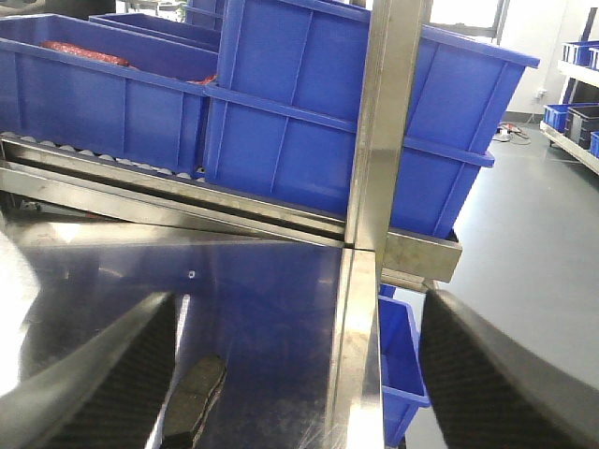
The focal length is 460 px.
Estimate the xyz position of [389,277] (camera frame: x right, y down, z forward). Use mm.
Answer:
(158, 119, 808)

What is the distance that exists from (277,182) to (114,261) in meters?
0.29

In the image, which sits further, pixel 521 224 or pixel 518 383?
pixel 521 224

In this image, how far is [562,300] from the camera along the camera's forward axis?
2.17 metres

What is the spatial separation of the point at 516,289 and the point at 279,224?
1832mm

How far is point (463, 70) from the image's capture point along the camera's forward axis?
691 mm

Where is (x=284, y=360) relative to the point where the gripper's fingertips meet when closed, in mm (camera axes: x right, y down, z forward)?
(-16, 132, 373)

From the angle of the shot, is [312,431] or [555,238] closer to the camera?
[312,431]

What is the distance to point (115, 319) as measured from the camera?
52.8 cm

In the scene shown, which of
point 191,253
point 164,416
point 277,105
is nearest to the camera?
point 164,416

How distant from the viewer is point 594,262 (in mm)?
2538

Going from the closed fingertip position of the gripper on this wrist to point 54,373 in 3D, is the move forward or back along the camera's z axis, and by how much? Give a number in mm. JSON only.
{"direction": "back", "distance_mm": 41}

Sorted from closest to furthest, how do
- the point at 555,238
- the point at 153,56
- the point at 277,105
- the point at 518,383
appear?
the point at 518,383 < the point at 277,105 < the point at 153,56 < the point at 555,238

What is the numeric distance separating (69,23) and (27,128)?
0.976 ft

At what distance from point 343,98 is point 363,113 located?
0.10m

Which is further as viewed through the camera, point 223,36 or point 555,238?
point 555,238

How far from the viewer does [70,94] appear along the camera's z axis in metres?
0.81

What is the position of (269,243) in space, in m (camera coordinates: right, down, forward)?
(-0.048, 0.054, 0.721)

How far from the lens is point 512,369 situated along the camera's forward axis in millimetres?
80

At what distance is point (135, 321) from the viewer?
0.319ft

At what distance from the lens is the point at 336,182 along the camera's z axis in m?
0.79

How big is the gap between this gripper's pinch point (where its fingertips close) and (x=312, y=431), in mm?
342

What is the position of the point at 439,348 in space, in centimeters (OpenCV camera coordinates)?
(3.2, 3.2, 10.7)

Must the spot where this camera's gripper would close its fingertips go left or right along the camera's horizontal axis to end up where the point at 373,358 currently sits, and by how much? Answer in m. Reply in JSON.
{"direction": "right", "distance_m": 0.081}

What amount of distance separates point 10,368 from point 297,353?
0.28m

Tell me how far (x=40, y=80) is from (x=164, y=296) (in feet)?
2.78

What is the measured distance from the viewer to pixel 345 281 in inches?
25.17
